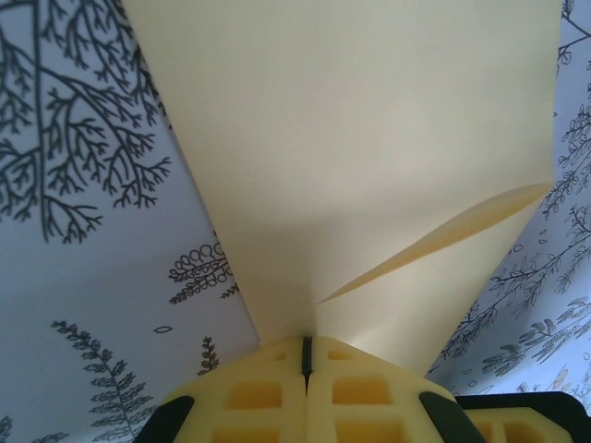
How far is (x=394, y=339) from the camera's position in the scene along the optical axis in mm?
109

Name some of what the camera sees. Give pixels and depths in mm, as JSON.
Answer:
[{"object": "sheet", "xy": [369, 138], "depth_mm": 77}, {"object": "desk", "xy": [83, 277], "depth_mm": 61}]

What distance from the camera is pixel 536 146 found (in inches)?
4.13

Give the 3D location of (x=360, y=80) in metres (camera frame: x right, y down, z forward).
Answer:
(0.012, -0.028, 0.070)

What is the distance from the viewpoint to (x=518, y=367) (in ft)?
0.546

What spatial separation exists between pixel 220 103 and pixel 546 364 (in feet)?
0.677

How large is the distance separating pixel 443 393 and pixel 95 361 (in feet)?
0.215

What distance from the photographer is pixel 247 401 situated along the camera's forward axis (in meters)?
0.072

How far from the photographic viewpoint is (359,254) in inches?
3.49

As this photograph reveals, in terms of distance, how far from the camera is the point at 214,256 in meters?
0.071

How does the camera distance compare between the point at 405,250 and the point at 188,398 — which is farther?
the point at 405,250

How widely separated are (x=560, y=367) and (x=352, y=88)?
20.8 centimetres

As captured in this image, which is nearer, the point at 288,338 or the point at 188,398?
the point at 188,398

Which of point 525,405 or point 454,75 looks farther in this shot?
point 525,405

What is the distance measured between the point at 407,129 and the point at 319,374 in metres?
0.056

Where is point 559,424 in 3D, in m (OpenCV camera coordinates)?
(0.075, 0.059, 0.103)

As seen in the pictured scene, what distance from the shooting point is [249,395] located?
72mm

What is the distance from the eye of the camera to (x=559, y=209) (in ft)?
0.412
